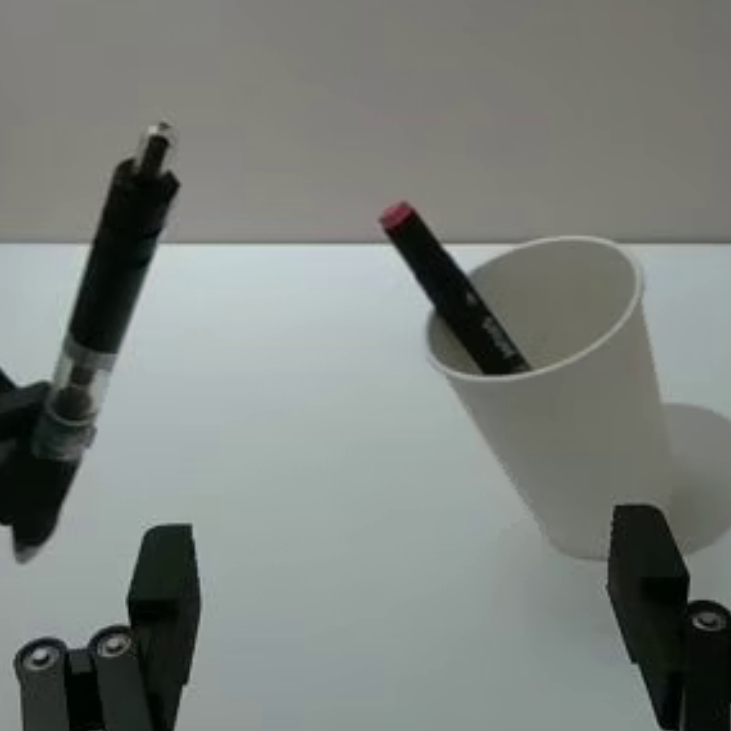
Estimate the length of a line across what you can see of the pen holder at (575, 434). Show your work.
True size ~ 12.2 cm
Edge pixels: (498, 256), (661, 506)
Apparent size = sqrt((661 - 498)**2 + (506 - 256)**2) = 298 px
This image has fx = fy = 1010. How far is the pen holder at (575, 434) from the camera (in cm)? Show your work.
Distance = focal length * true size / apparent size = 1010 * 12.2 / 298 = 41.3 cm
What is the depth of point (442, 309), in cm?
40.8
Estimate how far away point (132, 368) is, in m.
0.716
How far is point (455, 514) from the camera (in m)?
0.485
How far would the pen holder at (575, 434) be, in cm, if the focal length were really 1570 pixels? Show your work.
Distance = focal length * true size / apparent size = 1570 * 12.2 / 298 = 64.3 cm
